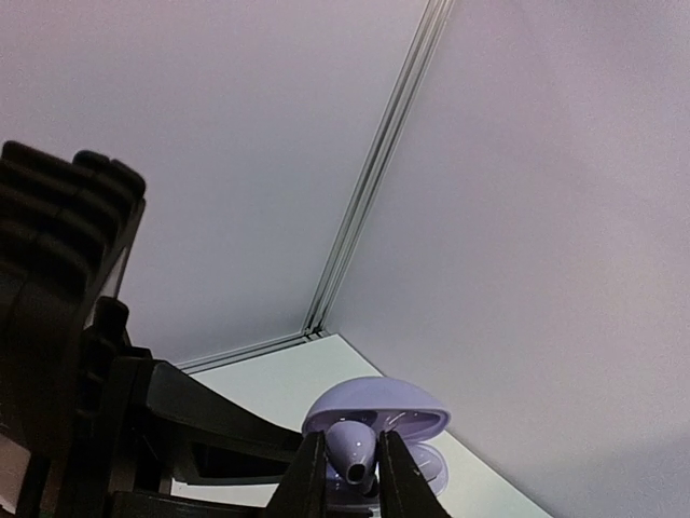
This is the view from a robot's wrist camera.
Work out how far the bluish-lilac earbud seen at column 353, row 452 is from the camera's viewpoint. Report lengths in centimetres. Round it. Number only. 9
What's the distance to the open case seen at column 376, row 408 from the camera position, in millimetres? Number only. 100
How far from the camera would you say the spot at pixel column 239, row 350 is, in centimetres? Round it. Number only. 69
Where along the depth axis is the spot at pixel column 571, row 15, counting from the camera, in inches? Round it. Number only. 16
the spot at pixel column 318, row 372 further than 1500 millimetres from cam No
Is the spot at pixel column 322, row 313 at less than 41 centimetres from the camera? No
